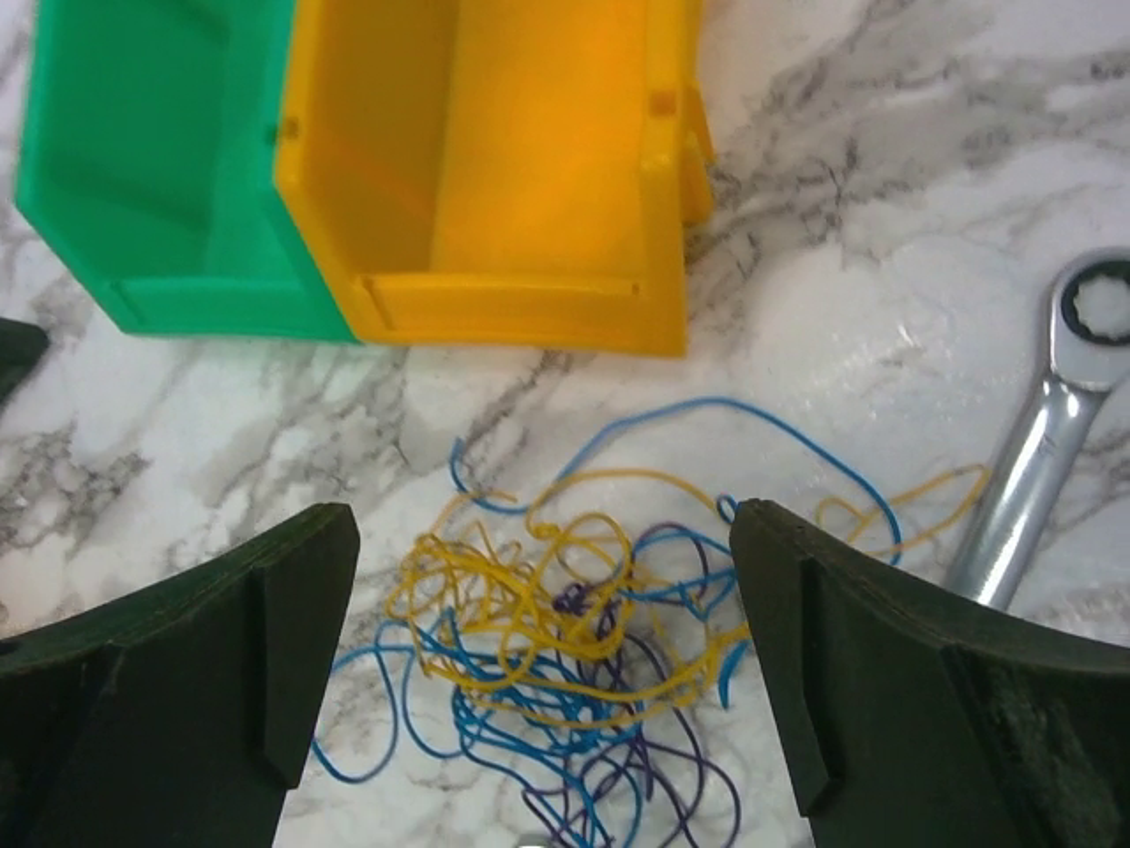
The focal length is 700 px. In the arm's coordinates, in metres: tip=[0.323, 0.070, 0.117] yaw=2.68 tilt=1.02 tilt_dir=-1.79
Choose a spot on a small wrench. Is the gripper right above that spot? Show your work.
Small wrench: pixel (1084, 363)
Going straight down, the gripper lands at: (657, 511)
Offset right in the image ≈ 0.128 m
Offset up in the image ≈ 0.043 m
Image right, in the arm's axes = (cos(yaw), sin(yaw)) = (cos(2.68), sin(2.68)) = (-0.895, 0.445)
Image up, in the arm's axes = (-sin(yaw), cos(yaw)) = (-0.445, -0.895)
Move = offset right × image right + offset up × image up = 0.128 × (-0.895, 0.445) + 0.043 × (-0.445, -0.895) = (-0.134, 0.018) m
Target = tip + move = (0.323, 0.070) + (-0.134, 0.018) = (0.189, 0.088) m
Distance to move = √((-0.134)² + 0.018²) = 0.135 m
Lined up (within 0.02 m)? 0.135 ≥ 0.02, so no
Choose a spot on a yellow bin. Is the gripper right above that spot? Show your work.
Yellow bin: pixel (491, 159)
Going straight down, the gripper lands at: (657, 511)
Offset right in the image ≈ -0.060 m
Offset up in the image ≈ 0.137 m
Image right, in the arm's axes = (cos(yaw), sin(yaw)) = (cos(2.68), sin(2.68)) = (-0.895, 0.445)
Image up, in the arm's axes = (-sin(yaw), cos(yaw)) = (-0.445, -0.895)
Move = offset right × image right + offset up × image up = -0.060 × (-0.895, 0.445) + 0.137 × (-0.445, -0.895) = (-0.007, -0.149) m
Target = tip + move = (0.323, 0.070) + (-0.007, -0.149) = (0.316, -0.079) m
Distance to move = √((-0.007)² + (-0.149)²) = 0.149 m
Lined up (within 0.02 m)? 0.149 ≥ 0.02, so no
